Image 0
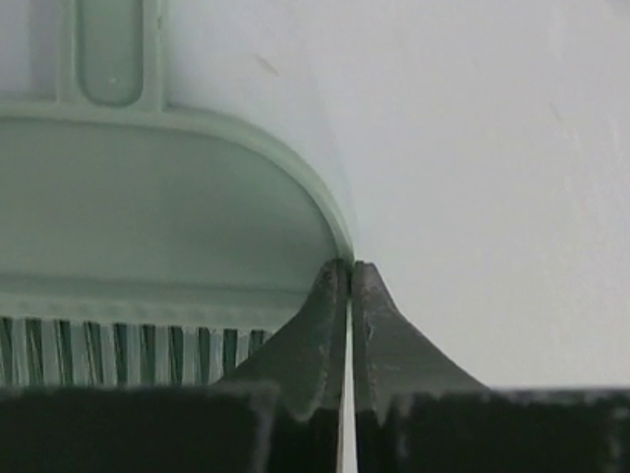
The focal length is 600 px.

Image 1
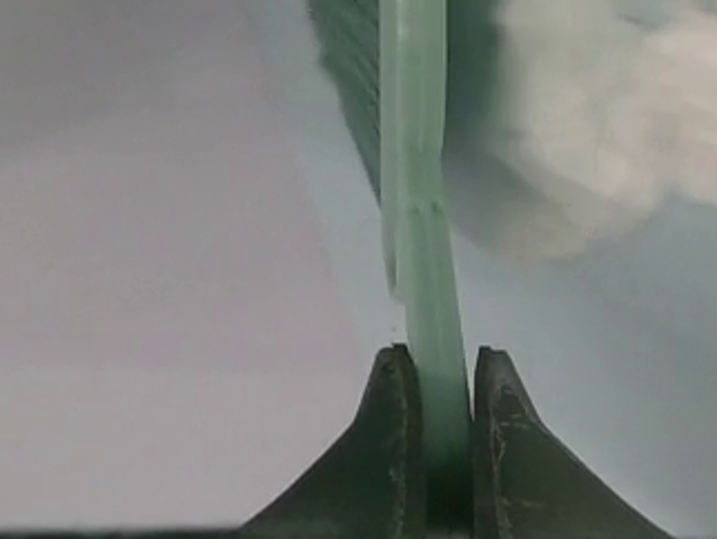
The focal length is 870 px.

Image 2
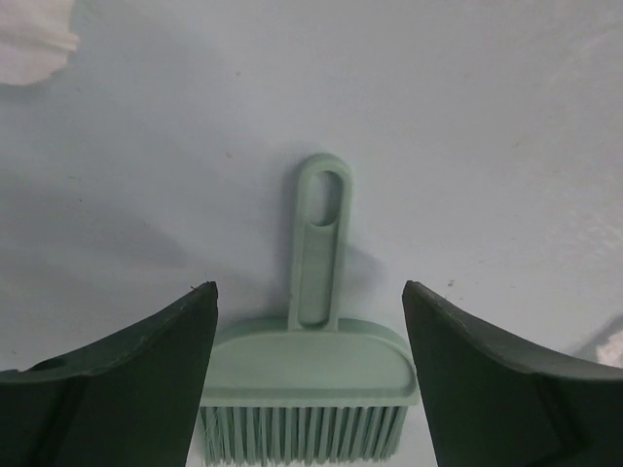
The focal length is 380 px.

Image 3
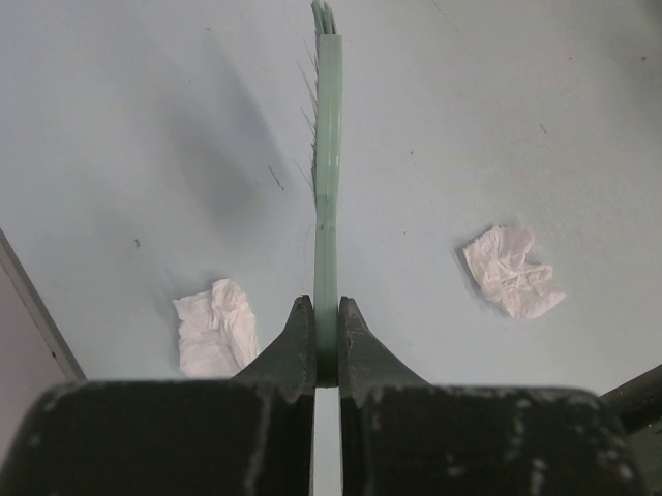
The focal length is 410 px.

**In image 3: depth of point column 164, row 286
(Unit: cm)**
36.5

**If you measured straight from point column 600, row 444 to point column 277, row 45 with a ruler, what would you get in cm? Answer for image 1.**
17.7

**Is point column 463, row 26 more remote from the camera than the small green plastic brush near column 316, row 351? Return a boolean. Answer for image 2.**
false

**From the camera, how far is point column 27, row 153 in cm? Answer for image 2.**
13.2

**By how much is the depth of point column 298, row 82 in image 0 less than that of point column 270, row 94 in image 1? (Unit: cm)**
20.3

